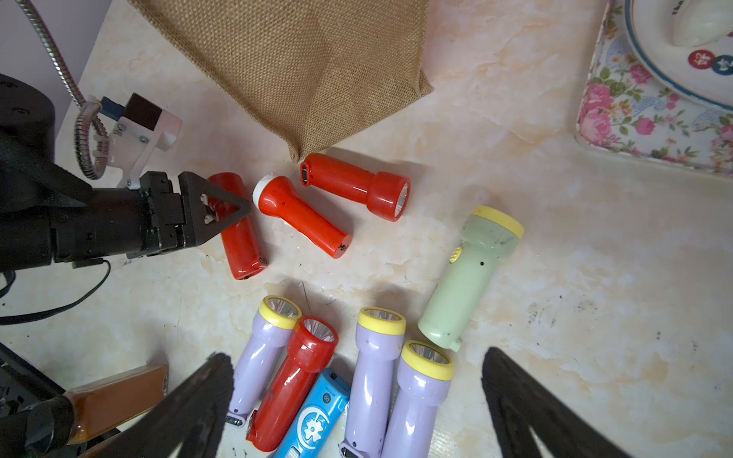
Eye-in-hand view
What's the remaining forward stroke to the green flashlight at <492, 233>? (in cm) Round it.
13 cm
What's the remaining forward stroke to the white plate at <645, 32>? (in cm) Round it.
23 cm
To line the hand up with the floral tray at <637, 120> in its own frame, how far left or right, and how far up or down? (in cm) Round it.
right by 26 cm, up by 6 cm
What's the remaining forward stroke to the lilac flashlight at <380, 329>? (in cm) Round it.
10 cm
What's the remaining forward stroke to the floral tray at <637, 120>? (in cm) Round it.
19 cm
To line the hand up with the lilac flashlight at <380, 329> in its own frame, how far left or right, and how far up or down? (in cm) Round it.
right by 2 cm, down by 10 cm
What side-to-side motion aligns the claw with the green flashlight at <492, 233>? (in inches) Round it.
right by 5 in
